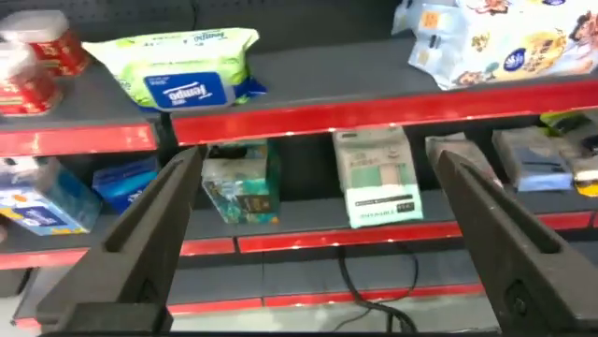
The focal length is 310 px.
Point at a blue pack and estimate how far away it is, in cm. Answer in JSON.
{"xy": [121, 182], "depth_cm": 70.5}
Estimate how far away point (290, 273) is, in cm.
103.2
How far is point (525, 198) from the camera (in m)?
0.759
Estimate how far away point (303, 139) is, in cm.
90.3
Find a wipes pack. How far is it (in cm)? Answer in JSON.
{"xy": [179, 70], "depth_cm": 37.3}
